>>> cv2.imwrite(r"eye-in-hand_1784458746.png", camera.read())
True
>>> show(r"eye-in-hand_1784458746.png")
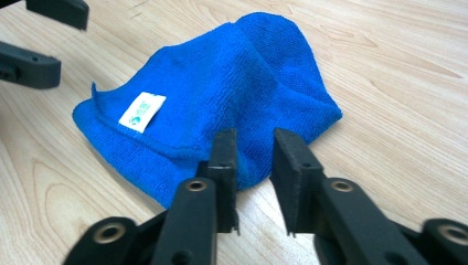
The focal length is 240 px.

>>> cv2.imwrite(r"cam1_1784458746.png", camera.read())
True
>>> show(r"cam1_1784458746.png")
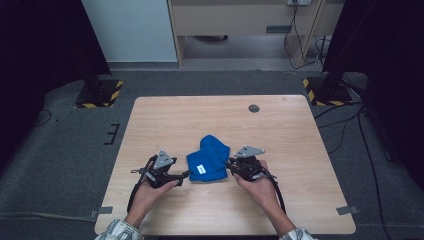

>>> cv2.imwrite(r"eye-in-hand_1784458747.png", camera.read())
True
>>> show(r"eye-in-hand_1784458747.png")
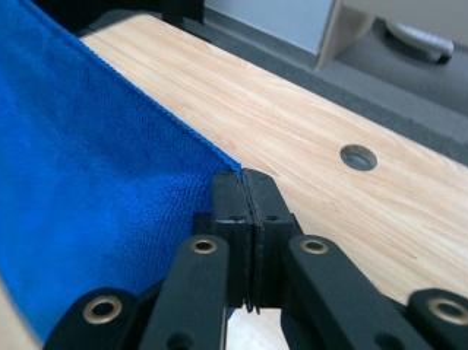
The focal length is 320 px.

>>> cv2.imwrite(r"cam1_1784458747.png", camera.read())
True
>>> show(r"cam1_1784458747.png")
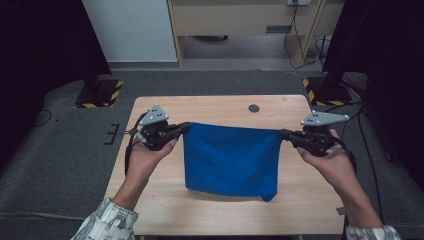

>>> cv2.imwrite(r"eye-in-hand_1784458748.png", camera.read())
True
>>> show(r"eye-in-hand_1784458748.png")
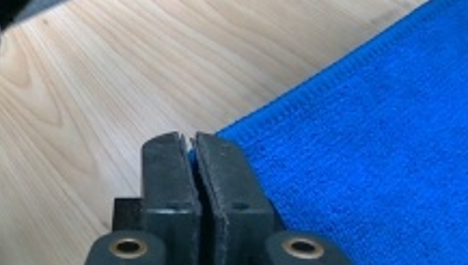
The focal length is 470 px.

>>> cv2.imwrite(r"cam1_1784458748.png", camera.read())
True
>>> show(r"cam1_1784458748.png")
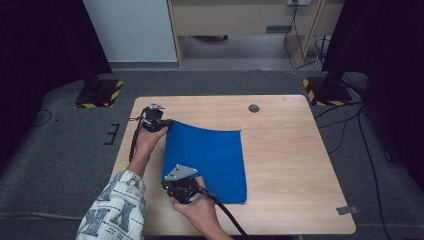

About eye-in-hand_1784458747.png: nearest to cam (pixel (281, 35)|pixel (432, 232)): Pixel (432, 232)
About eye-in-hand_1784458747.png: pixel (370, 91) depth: 61 in
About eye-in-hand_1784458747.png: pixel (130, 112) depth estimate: 6 in
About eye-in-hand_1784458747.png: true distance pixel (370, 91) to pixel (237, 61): 46 in
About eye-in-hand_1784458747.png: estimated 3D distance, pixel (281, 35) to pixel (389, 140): 54 in
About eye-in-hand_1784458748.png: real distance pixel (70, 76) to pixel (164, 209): 8 in
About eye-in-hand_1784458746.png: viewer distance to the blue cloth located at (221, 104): 6 in
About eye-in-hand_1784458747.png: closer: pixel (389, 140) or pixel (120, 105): Pixel (120, 105)
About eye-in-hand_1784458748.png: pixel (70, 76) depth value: 10 in
